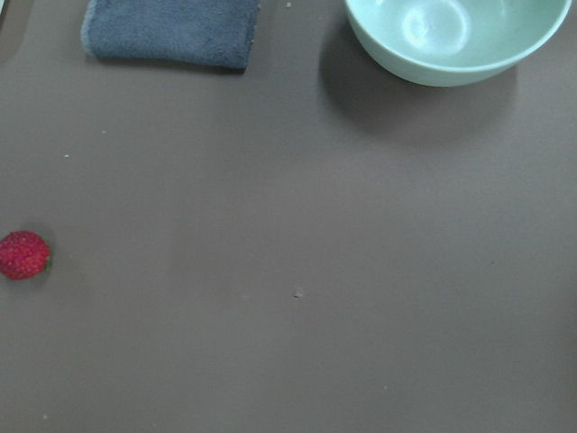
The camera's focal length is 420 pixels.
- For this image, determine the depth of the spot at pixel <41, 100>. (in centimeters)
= 31.1
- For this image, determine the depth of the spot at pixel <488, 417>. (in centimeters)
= 24.8
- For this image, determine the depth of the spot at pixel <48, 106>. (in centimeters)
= 31.0
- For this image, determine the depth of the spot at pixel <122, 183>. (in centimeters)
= 29.4
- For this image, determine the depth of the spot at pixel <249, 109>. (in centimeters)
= 29.7
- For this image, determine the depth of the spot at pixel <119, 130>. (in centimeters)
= 30.2
